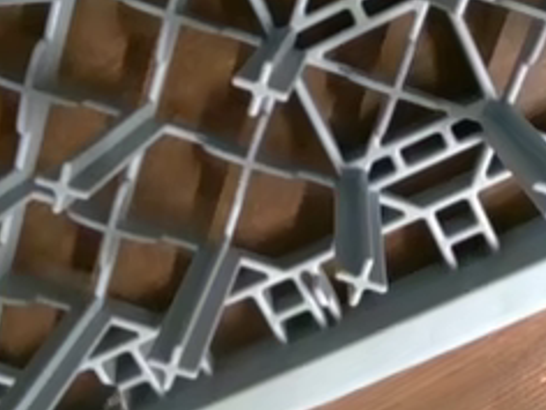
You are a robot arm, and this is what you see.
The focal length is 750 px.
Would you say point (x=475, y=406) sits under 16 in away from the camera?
Yes
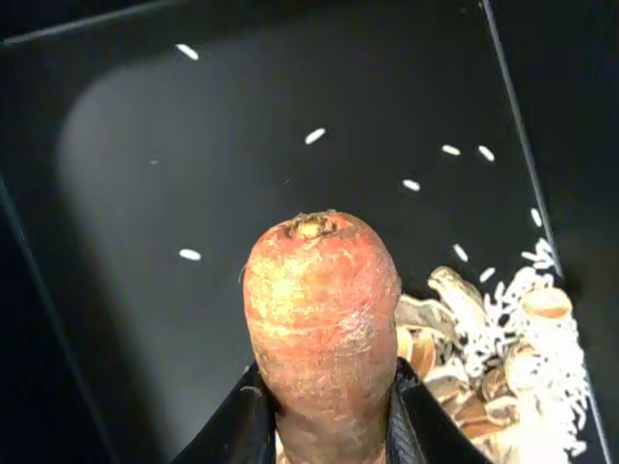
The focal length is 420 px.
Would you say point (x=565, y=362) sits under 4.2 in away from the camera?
No
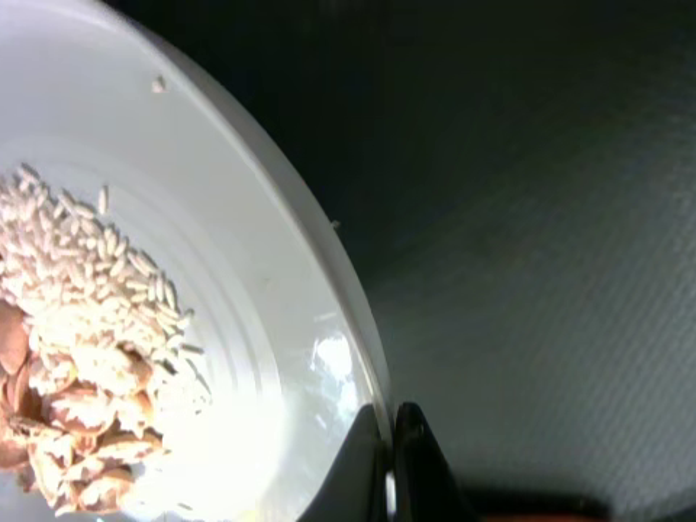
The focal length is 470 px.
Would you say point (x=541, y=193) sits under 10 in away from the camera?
Yes
